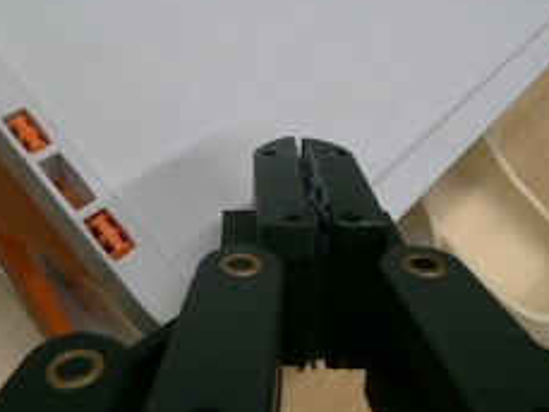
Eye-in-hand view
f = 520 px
Measured from the camera, pixel (312,39) is 139 millimetres away.
The distance from the camera to pixel (310,329) comes out to 83 millimetres.
Relative to the camera, pixel (478,20) is deeper than pixel (260,207) by 84 millimetres.
The Euclidean distance from pixel (260,207) to pixel (27,326) measures 202 millimetres.
